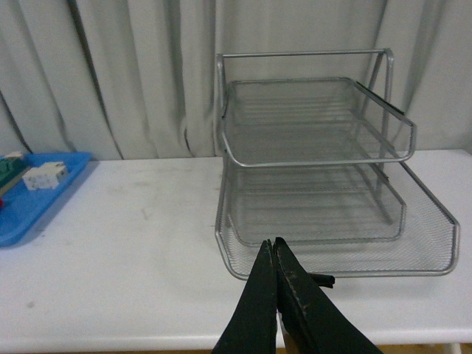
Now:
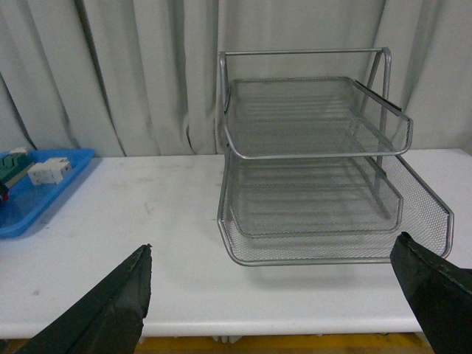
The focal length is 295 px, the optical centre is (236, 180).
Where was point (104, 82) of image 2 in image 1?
[99, 85]
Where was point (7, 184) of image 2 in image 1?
[1, 189]
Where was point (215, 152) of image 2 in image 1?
[214, 154]
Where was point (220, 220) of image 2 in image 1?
[218, 232]
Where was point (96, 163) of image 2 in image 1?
[92, 166]
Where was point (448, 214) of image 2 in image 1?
[453, 225]
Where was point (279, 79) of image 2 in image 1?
[279, 80]
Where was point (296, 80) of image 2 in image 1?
[295, 81]
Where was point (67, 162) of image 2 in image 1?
[63, 167]
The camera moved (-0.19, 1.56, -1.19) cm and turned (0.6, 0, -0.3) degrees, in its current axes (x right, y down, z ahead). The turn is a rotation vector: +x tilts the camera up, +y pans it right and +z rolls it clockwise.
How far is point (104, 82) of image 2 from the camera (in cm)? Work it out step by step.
In image 1: (99, 85)
Lens distortion: small
Corrected for the turn = (99, 85) rotated by (-0.6, 0, 0.3) degrees = (100, 88)
Shift in y = 88 − 82 = 6 px, too small to triangulate
Depth by eye ≈ 64.1 cm
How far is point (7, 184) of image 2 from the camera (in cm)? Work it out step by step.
In image 1: (1, 189)
Lens distortion: small
Corrected for the turn = (1, 189) rotated by (-0.6, 0, 0.3) degrees = (1, 191)
Shift in y = 191 − 184 = 7 px, too small to triangulate
Depth by eye ≈ 63.4 cm
